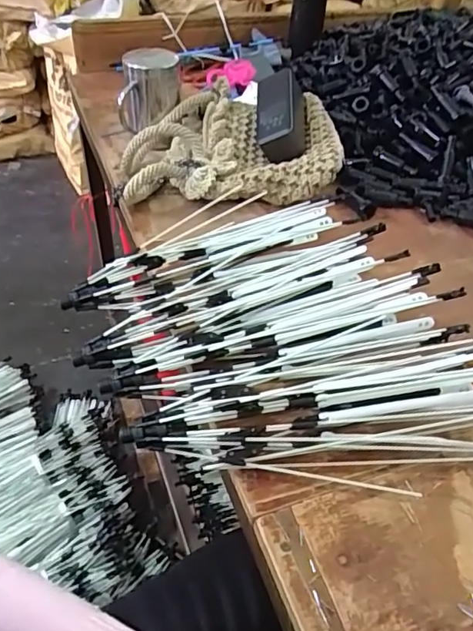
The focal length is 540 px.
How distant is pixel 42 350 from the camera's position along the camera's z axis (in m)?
1.45

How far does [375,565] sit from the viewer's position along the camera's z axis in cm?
37.5

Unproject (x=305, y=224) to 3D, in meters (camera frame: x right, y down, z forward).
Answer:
(0.075, -0.098, 0.581)

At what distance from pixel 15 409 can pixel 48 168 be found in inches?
50.35

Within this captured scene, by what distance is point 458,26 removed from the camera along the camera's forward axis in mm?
885

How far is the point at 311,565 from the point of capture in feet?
1.23

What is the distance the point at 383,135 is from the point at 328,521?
1.860ft

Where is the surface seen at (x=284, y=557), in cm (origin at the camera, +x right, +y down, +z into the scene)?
(3.4, 17.1, 37.7)

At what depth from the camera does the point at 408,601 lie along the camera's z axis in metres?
0.36

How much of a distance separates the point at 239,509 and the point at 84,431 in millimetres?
738

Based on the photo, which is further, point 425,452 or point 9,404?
point 9,404

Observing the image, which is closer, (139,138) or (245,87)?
(139,138)

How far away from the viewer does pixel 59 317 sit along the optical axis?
4.983ft

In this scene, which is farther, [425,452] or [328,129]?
[328,129]

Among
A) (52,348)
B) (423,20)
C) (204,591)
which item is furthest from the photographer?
(52,348)

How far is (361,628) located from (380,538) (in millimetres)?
65

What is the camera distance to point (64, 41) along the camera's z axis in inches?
67.09

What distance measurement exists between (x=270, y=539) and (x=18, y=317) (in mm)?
1365

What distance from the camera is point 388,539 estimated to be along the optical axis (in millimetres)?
390

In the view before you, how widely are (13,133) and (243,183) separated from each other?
1725 mm

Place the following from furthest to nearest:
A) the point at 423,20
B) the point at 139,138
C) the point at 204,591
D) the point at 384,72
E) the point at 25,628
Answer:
the point at 423,20 → the point at 384,72 → the point at 139,138 → the point at 204,591 → the point at 25,628

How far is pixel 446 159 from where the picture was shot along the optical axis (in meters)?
0.73

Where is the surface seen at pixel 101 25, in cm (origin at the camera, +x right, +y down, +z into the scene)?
(-23.5, -50.5, 94.7)
